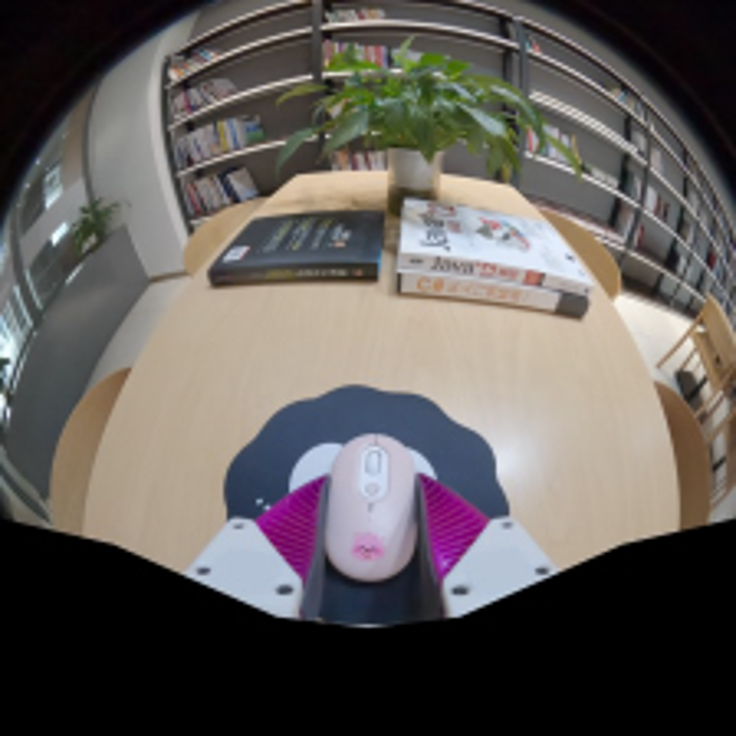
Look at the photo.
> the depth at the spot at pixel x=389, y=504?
5.9 inches
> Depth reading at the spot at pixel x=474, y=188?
25.2 inches
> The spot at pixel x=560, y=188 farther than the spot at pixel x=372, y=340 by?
44.4 inches
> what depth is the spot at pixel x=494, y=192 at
25.3 inches
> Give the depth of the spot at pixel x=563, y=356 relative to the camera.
10.8 inches
